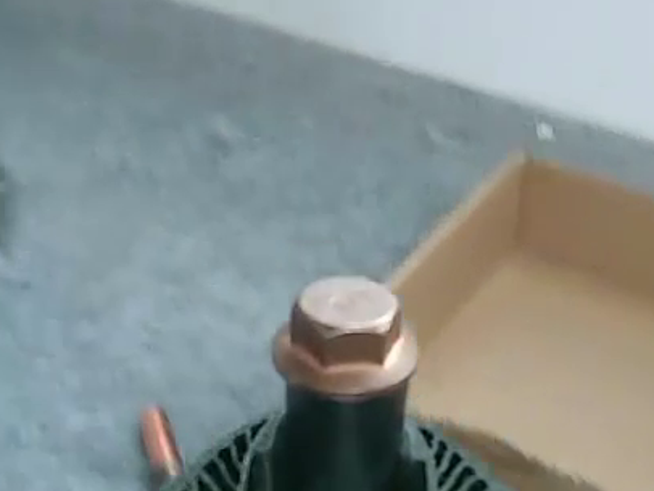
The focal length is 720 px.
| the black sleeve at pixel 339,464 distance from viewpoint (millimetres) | 104 |
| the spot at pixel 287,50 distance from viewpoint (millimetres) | 538 |
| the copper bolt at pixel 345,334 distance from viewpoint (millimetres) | 93 |
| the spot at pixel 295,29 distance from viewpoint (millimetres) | 556 |
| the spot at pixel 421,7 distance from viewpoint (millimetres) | 487 |
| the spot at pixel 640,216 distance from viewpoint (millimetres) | 297 |
